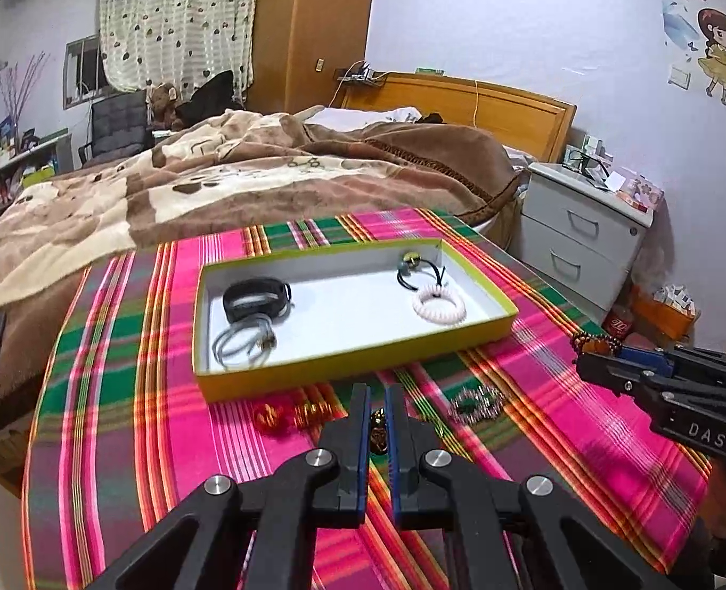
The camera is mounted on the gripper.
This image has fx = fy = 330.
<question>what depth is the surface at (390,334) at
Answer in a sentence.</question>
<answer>The surface at (390,334) lies at roughly 12 in from the camera.</answer>
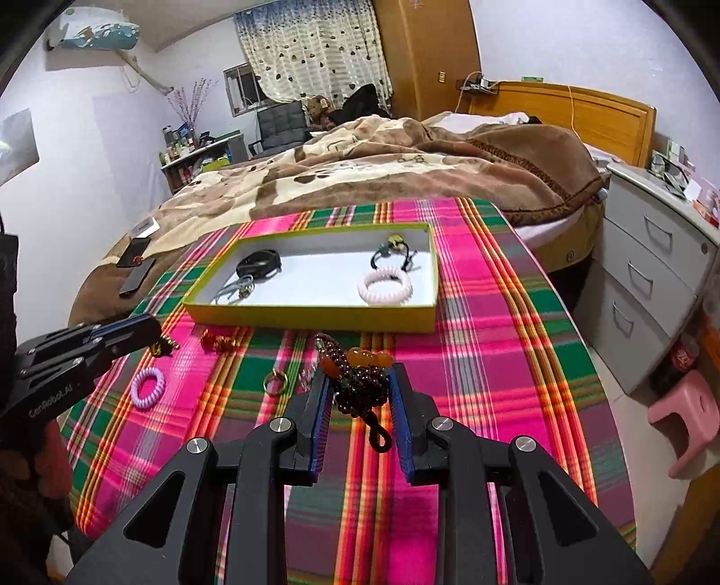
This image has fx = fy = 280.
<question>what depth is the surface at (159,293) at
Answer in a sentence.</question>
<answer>The surface at (159,293) lies at roughly 15 in from the camera.</answer>
